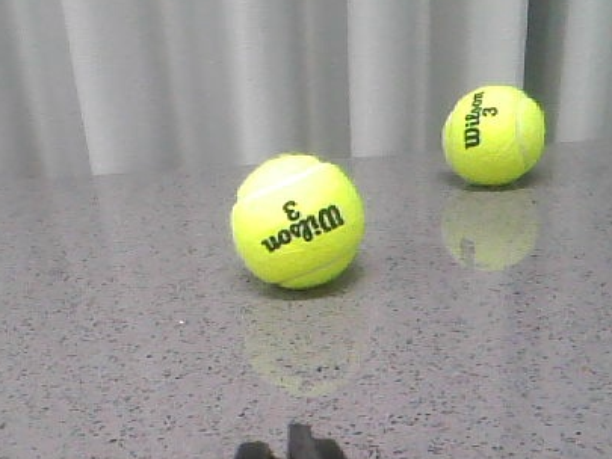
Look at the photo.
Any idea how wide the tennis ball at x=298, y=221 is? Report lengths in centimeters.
around 6.6 centimeters

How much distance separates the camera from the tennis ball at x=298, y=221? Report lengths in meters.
around 0.345 meters

